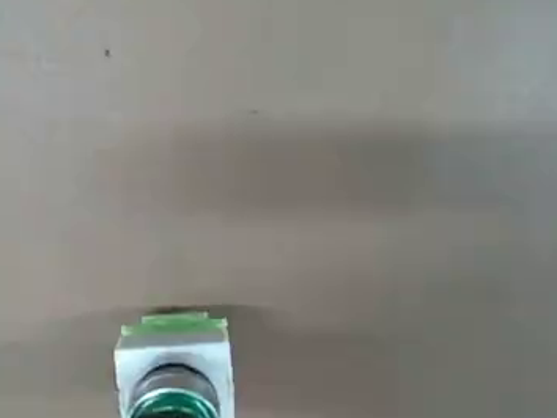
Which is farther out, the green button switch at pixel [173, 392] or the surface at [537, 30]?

The surface at [537, 30]

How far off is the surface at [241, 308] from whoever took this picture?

0.23 m

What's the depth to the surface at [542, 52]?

0.23 m

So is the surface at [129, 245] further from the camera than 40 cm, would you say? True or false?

False

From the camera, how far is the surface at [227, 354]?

0.19 m

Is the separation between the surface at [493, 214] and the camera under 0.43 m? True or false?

True

